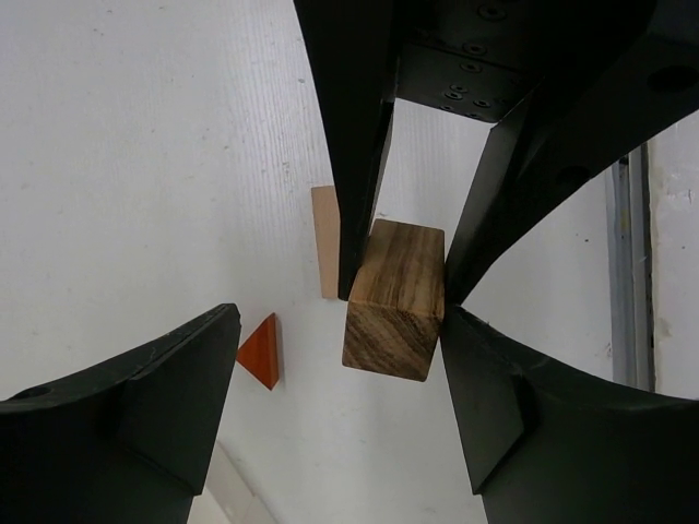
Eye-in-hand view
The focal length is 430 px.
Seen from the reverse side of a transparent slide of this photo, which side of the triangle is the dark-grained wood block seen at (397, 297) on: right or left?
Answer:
Left
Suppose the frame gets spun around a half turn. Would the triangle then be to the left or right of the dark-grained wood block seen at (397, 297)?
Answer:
Right
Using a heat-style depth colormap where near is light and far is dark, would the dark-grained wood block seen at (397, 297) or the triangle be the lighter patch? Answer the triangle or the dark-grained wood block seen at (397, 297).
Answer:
The dark-grained wood block
